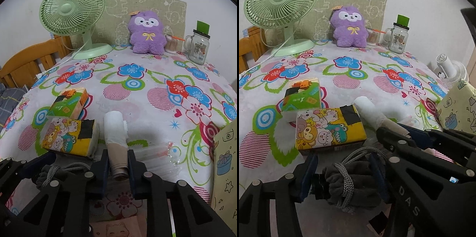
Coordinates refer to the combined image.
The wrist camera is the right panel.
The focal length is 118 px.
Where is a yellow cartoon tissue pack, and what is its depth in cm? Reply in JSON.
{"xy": [329, 129], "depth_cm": 12.3}
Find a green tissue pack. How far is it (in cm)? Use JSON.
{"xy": [302, 97], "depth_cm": 14.9}
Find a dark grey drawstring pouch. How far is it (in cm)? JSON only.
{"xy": [354, 183], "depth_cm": 8.2}
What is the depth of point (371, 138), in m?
0.146
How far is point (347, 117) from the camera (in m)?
0.134
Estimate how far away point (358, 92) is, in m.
0.202
